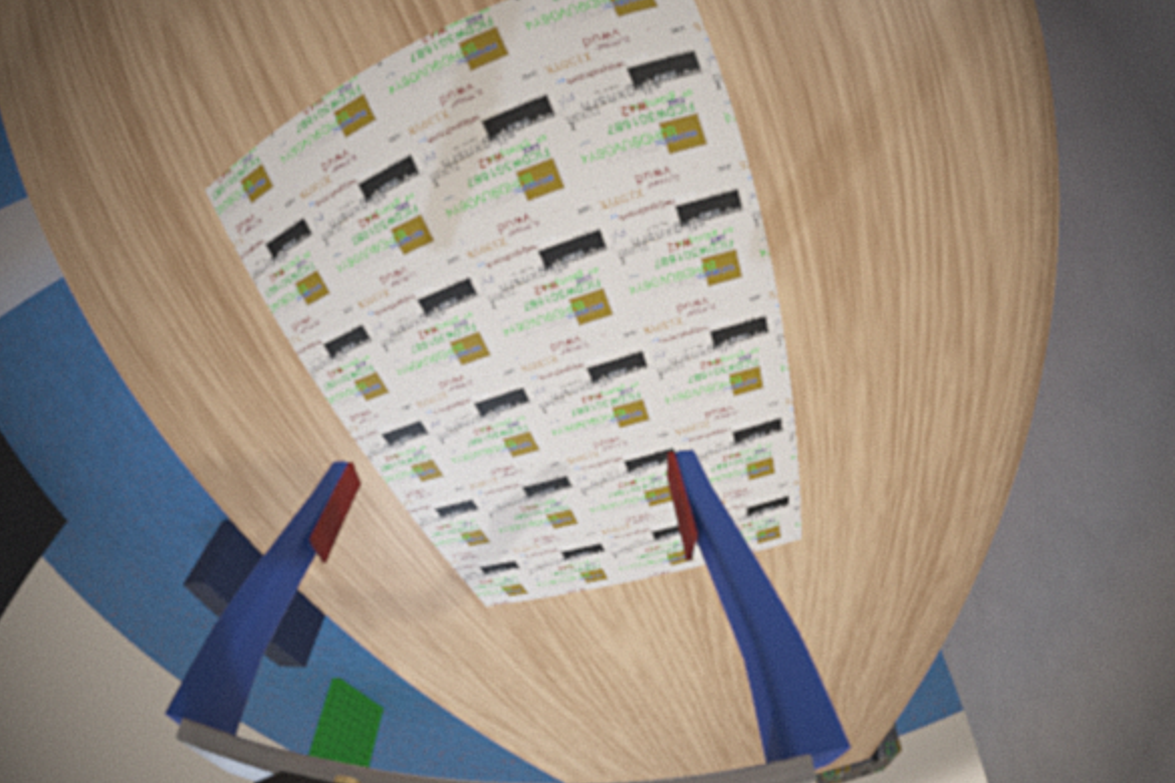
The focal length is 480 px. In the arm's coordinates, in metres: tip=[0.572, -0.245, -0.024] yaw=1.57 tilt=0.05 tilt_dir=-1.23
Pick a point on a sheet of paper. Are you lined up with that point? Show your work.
Sheet of paper: pixel (537, 282)
Spot straight below the gripper: (524, 381)
Gap right in the picture ≈ 0.009 m
Gap up in the picture ≈ 0.044 m
Picture right, in the arm's axes = (cos(yaw), sin(yaw)) = (cos(1.57), sin(1.57)) = (0.001, 1.000)
Picture up, in the arm's axes = (-sin(yaw), cos(yaw)) = (-1.000, 0.001)
Move = gap right * picture right + gap up * picture up = 0.009 * (0.001, 1.000) + 0.044 * (-1.000, 0.001) = (-0.044, 0.009) m
New position = tip + move = (0.572, -0.245) + (-0.044, 0.009) = (0.528, -0.236) m
Distance to move = sqrt((-0.044)^2 + 0.009^2) = 0.045 m
Lined up (within 0.02 m)? 0.045 >= 0.02, so no
